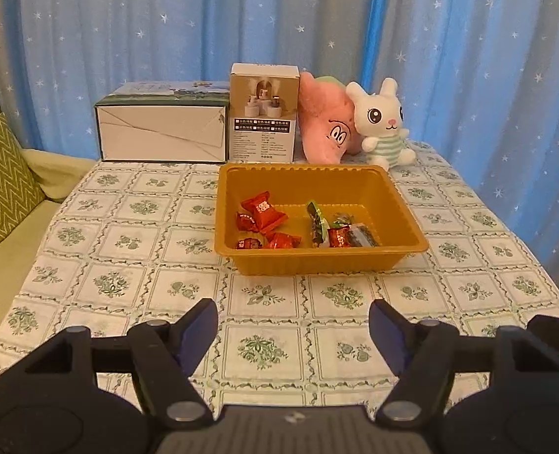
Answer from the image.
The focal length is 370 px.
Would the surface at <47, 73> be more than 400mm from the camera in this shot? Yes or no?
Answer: Yes
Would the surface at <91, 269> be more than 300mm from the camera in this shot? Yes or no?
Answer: Yes
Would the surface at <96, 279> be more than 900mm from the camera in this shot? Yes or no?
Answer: No
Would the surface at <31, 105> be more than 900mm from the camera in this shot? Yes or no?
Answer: Yes
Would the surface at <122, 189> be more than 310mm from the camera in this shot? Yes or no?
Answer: Yes
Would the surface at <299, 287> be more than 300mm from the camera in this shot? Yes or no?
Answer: Yes
